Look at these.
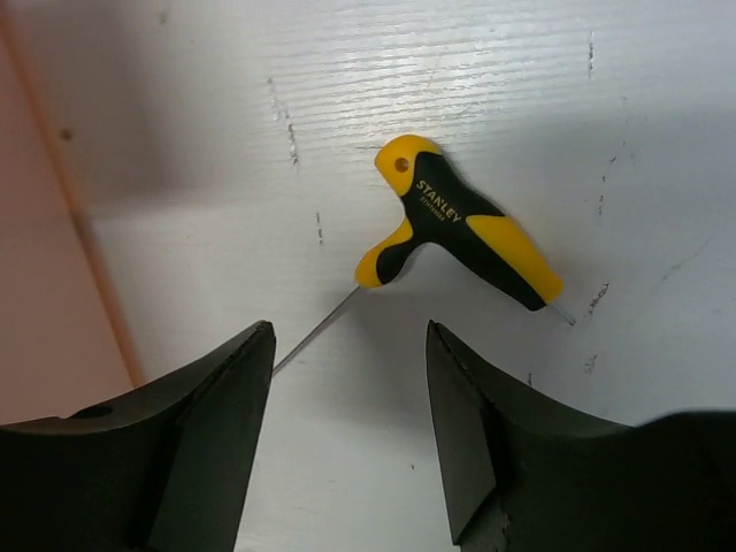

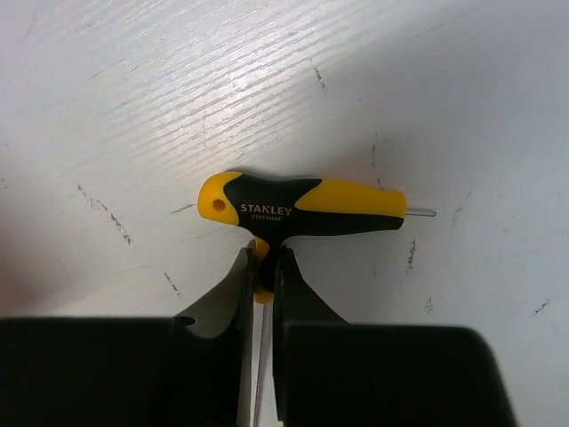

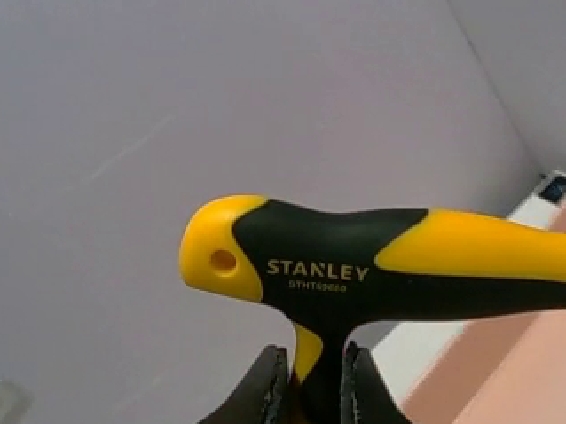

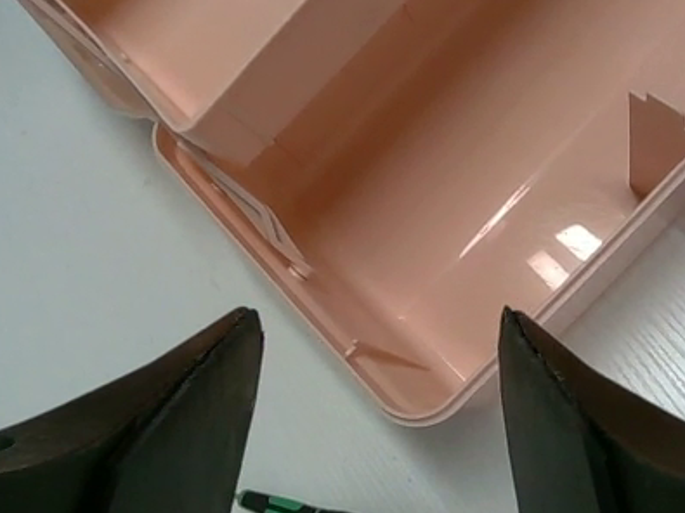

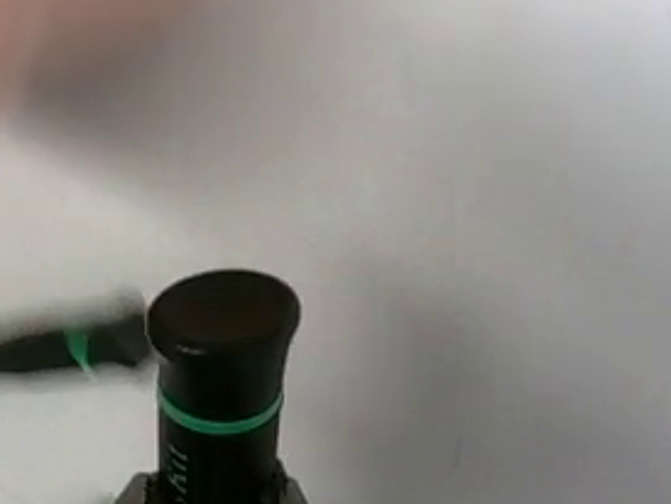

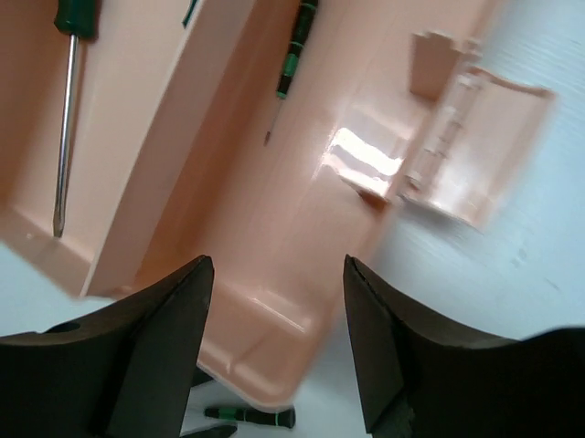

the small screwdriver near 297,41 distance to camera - 34 centimeters
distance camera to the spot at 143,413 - 8 centimeters
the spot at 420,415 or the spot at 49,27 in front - the spot at 420,415
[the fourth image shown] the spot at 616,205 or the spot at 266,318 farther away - the spot at 266,318
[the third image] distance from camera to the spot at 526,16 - 58 centimeters
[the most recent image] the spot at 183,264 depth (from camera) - 38 centimeters
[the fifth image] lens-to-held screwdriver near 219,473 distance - 12 centimeters
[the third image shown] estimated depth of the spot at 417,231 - 12 centimeters
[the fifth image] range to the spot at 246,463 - 13 centimeters
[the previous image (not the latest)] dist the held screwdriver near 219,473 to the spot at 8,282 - 15 centimeters
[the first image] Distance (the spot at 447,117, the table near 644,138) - 6 centimeters
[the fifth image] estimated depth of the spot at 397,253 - 23 centimeters
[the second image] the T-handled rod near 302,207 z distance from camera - 13 centimeters
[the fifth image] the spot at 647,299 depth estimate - 22 centimeters
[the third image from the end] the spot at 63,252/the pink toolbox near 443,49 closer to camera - the pink toolbox near 443,49
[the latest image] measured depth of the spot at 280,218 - 35 centimeters
